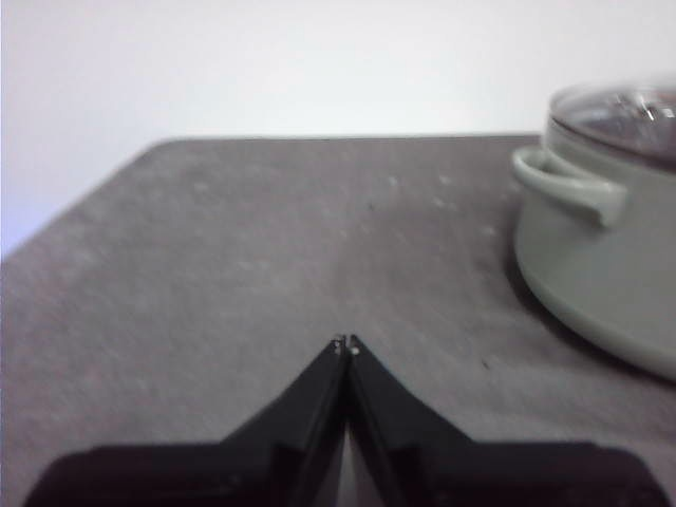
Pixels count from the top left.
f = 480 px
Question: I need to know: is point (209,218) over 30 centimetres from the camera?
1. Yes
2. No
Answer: 1. Yes

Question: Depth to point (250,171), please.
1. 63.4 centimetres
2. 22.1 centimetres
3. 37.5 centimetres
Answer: 1. 63.4 centimetres

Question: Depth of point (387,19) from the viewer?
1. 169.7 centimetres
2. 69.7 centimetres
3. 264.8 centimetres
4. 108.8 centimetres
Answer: 2. 69.7 centimetres

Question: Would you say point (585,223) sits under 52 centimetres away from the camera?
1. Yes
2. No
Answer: 1. Yes

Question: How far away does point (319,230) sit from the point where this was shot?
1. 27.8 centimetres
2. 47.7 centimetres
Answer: 2. 47.7 centimetres

